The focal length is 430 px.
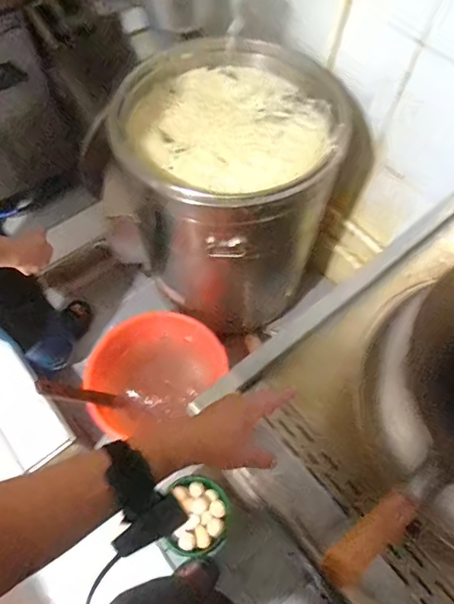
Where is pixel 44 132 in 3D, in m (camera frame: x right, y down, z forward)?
(-0.609, -0.566, 1.419)

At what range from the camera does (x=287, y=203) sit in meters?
0.865

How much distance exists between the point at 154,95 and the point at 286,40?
0.358 metres

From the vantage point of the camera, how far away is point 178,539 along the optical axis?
107.9cm

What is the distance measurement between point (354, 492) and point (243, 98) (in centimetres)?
88.5

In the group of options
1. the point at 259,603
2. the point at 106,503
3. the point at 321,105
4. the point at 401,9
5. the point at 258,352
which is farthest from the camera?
the point at 259,603

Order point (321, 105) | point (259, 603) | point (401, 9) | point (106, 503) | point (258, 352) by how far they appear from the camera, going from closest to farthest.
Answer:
point (106, 503) → point (258, 352) → point (401, 9) → point (321, 105) → point (259, 603)

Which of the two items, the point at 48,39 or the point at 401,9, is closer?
the point at 401,9

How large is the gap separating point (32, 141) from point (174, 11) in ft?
2.859

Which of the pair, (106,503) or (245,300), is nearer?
(106,503)

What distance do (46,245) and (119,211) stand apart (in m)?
0.358

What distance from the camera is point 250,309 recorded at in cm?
125.3

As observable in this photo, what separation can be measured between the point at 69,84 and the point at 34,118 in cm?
16.7

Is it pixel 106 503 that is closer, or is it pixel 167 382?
pixel 106 503

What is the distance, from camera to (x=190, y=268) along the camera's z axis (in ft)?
3.927

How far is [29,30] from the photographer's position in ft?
3.826

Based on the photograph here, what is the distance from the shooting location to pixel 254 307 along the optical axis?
124.5cm

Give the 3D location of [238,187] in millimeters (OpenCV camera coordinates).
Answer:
(25, -247, 915)

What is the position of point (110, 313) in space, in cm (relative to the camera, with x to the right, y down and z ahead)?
(-41.1, 3.9, 149.6)

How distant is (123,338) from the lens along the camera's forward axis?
44.20 inches

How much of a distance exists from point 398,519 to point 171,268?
3.022 ft

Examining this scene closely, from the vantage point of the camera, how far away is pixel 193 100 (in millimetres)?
1031

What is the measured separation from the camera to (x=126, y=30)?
0.941m
